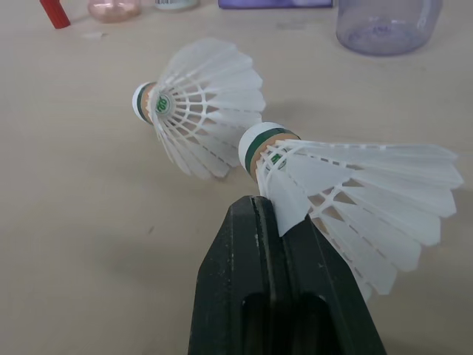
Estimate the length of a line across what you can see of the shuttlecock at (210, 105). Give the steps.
Actual size ≈ 6.5 cm
Endpoints: (164, 147), (252, 68)
Size in the image = sqrt((252 - 164)^2 + (147 - 68)^2) = 118 px
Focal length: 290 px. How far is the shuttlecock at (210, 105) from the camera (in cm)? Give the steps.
Distance = focal length * actual size / size in the image = 290 * 6.5 / 118 = 16.0 cm
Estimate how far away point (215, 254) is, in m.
0.066
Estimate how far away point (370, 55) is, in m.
0.232
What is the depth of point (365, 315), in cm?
5.7
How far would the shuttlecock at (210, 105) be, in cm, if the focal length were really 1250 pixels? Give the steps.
Distance = focal length * actual size / size in the image = 1250 * 6.5 / 118 = 68.9 cm
